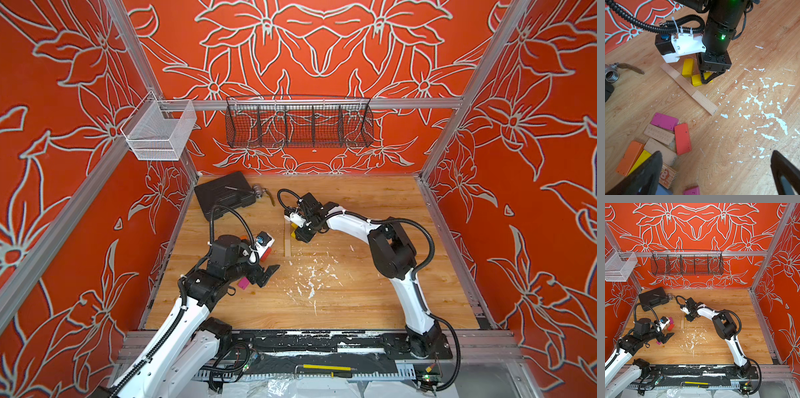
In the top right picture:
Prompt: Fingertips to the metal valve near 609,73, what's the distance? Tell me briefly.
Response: Approximately 43 centimeters.

